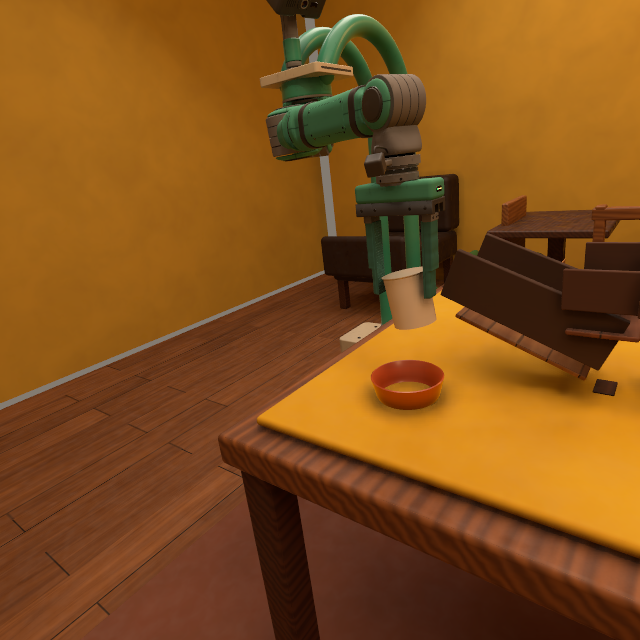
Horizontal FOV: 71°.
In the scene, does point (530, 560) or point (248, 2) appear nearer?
point (530, 560)

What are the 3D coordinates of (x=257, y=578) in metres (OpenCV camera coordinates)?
(-0.187, 0.775, 1.353)

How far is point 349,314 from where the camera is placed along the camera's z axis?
3.62 m

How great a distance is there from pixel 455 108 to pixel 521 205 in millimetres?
1508

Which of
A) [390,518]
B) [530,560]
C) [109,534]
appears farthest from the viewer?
[109,534]

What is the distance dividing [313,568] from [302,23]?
15.944 ft

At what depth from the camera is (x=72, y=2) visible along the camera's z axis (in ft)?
9.34

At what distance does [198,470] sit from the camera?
1.91m

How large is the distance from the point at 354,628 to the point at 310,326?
2405 mm

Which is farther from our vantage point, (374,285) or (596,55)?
(596,55)

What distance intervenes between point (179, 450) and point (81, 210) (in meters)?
1.90

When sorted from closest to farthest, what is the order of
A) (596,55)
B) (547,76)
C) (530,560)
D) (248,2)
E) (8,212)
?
(530,560) → (8,212) → (596,55) → (547,76) → (248,2)

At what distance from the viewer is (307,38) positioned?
139.3cm

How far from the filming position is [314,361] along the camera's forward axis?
282.8cm

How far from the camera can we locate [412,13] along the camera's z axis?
3.67 meters

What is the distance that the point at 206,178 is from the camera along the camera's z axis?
379.6 cm

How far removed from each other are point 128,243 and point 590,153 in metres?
3.42

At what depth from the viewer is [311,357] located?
9.490ft

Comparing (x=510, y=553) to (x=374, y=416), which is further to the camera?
(x=374, y=416)

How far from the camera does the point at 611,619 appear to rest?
17.14 inches

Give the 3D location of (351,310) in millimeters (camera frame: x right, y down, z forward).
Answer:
(259, -78, 3707)

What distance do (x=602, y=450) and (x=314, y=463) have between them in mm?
387

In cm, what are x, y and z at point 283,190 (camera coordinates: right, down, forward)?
(-36.8, -130.5, 454.9)
